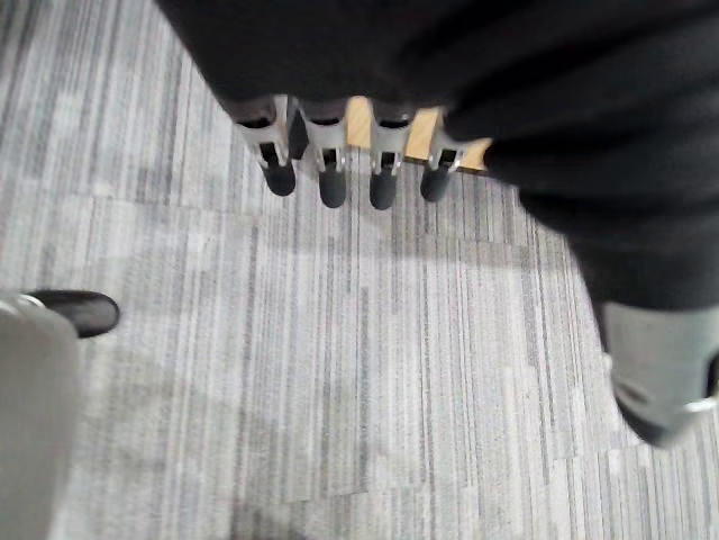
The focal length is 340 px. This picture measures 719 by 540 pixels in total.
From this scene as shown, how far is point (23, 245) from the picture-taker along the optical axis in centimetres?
47.6

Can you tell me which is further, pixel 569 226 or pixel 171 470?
pixel 171 470

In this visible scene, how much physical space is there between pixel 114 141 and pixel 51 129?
0.084m

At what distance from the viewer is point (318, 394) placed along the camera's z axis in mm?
565

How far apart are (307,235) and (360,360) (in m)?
0.237

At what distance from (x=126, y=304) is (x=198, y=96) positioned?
363mm

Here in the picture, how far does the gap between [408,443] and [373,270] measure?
311 mm

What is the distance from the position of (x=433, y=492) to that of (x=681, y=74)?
0.684m

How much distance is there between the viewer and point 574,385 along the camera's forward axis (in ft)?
2.361

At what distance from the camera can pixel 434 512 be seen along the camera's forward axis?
59.4 cm

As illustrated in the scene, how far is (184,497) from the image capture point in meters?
0.492

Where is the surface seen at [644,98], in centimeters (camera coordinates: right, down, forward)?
(3.9, -2.6, 4.8)

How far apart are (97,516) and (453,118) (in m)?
0.651

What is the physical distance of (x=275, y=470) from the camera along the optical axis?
53.3 centimetres

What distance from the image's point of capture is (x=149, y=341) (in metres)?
0.508

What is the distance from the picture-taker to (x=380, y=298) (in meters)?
0.618

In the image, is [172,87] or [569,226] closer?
[569,226]

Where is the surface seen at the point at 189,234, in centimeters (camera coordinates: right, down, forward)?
(-28.6, -7.3, 54.1)

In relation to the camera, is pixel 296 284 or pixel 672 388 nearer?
pixel 672 388

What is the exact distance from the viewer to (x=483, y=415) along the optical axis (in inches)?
25.49

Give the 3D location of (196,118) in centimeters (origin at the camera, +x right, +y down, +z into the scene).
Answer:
(-29.0, -27.1, 57.2)
